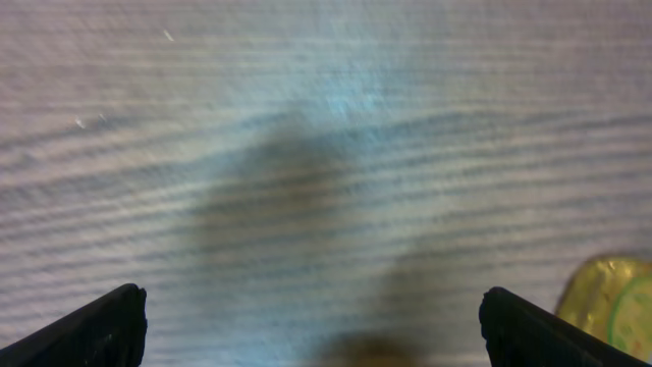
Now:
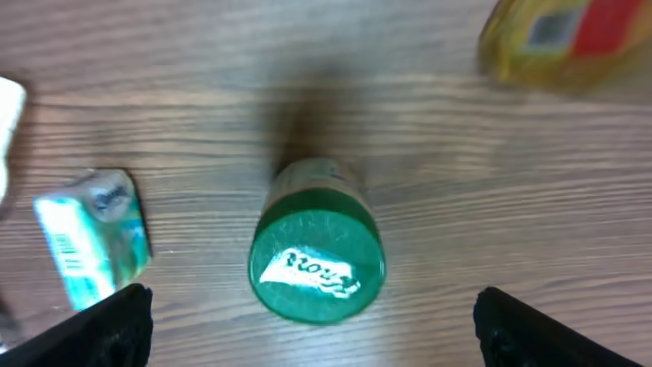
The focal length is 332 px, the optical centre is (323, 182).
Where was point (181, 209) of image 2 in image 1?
out of view
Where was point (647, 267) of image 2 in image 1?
out of view
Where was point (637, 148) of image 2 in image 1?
out of view
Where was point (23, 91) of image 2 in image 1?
out of view
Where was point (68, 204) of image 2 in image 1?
out of view
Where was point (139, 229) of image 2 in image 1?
out of view
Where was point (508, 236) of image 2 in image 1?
out of view
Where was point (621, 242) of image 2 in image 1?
out of view
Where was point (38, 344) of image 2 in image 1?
on the gripper
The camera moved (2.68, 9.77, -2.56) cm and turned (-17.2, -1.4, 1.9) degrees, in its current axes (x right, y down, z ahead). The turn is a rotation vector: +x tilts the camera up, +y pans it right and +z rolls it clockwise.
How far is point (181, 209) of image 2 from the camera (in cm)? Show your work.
In image 1: out of view, so can't triangulate
Estimated depth ≈ 23.4 cm
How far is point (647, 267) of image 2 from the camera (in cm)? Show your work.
In image 1: out of view, so can't triangulate
Estimated depth ≈ 26.0 cm
